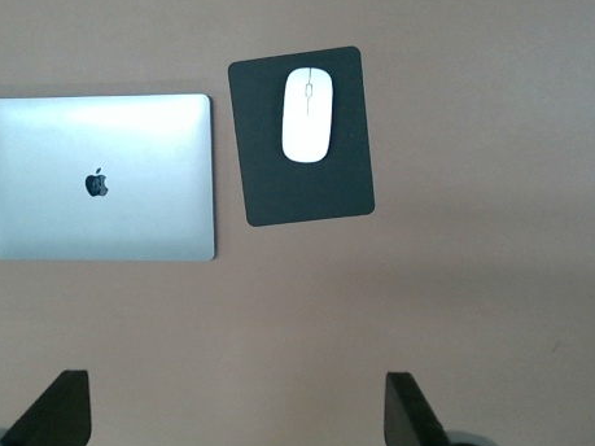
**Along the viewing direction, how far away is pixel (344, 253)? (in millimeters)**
Maybe 653 mm.

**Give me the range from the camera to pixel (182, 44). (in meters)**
About 0.606 m.

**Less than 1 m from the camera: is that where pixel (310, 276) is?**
Yes

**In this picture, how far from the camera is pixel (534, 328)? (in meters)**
The depth is 0.672 m.

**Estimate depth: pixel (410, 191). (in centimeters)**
Around 63.9 cm.

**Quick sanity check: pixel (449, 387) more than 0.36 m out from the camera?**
Yes

